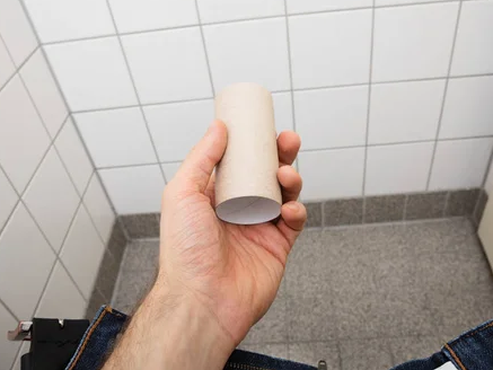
In this picture, how far from the camera is the empty toilet paper roll?
~326 millimeters

Determine whether pixel (12, 43) or pixel (194, 327) is closer to the camera.
pixel (194, 327)

the depth at pixel (190, 257)?
~338 millimeters

Depth to pixel (183, 184), please.
~347 millimeters

Estimate how far the empty toilet paper roll at (247, 157) lies from pixel (183, 184) in the physical scene.
~55 millimeters

